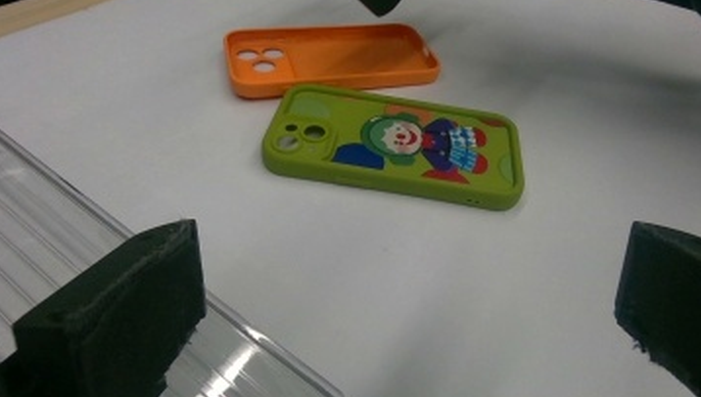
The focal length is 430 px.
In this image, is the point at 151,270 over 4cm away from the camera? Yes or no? Yes.
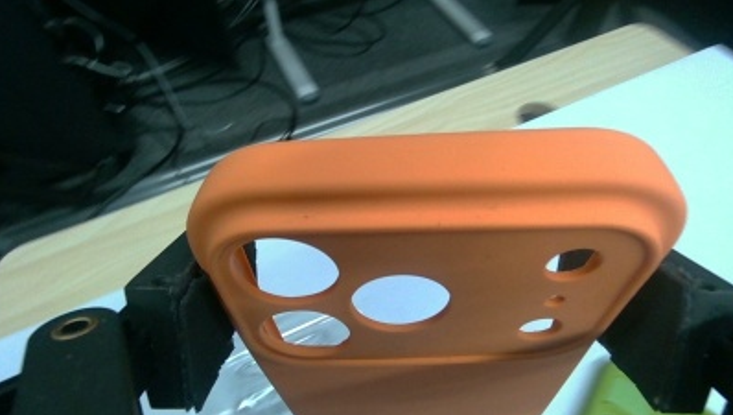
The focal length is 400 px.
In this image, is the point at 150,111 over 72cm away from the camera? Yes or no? Yes.
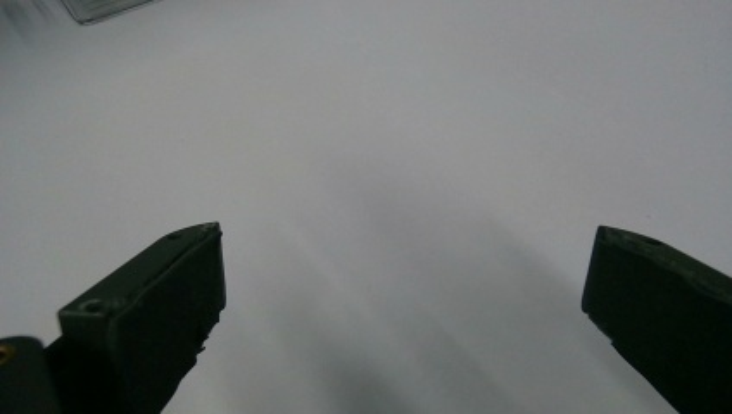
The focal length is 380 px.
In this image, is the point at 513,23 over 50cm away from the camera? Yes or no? No.
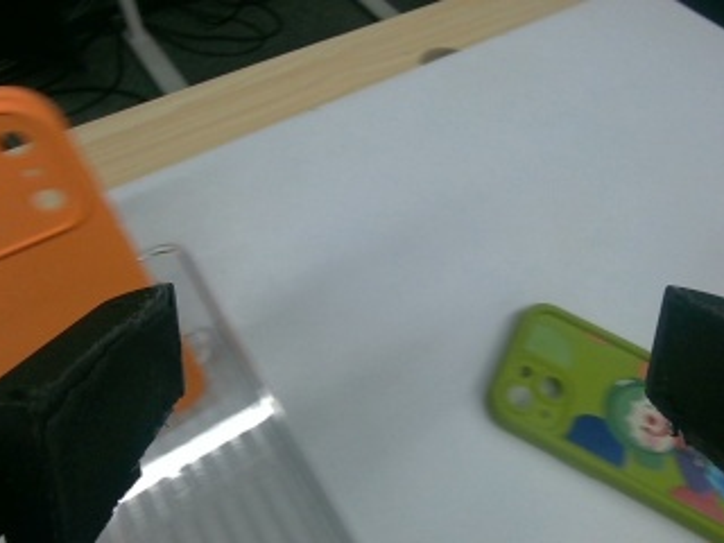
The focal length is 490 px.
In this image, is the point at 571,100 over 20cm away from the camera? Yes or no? Yes.
